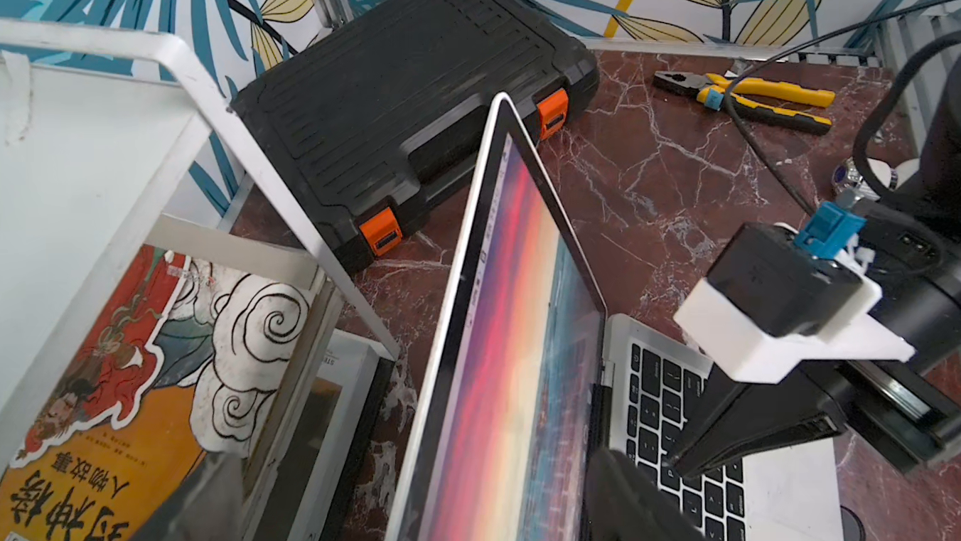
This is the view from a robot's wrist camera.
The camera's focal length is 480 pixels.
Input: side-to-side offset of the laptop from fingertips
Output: 6.7 cm right
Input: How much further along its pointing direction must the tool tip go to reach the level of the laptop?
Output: 10.4 cm
